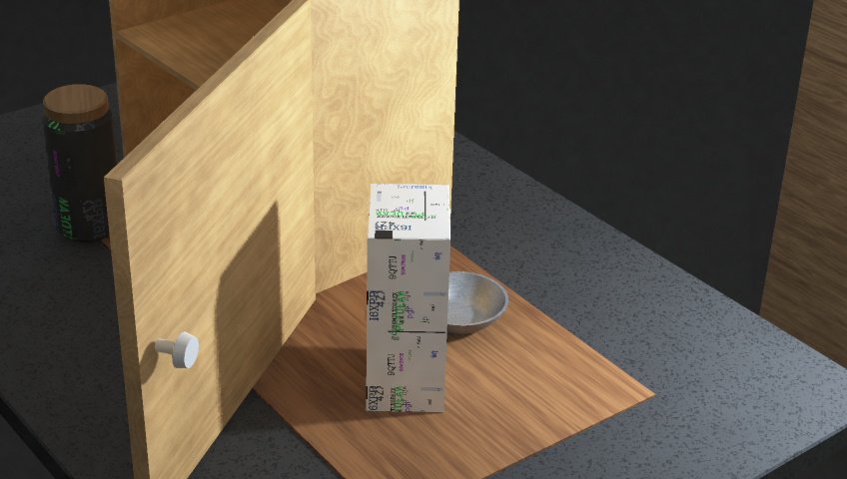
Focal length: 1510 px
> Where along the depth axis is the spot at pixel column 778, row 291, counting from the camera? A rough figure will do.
about 2.8 meters
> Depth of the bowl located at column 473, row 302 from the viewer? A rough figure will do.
about 1.5 meters
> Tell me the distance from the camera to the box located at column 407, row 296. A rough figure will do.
about 1.3 meters
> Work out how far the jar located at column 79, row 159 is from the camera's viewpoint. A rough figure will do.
about 1.5 meters
